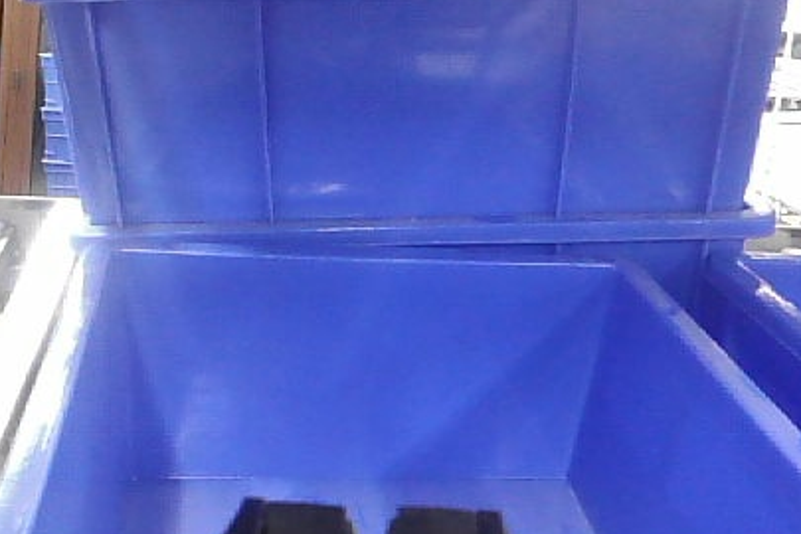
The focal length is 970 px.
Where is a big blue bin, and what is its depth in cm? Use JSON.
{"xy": [273, 76], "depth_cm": 58.4}
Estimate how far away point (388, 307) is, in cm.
61.0
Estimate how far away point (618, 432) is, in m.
0.60
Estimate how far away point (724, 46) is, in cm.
58.9
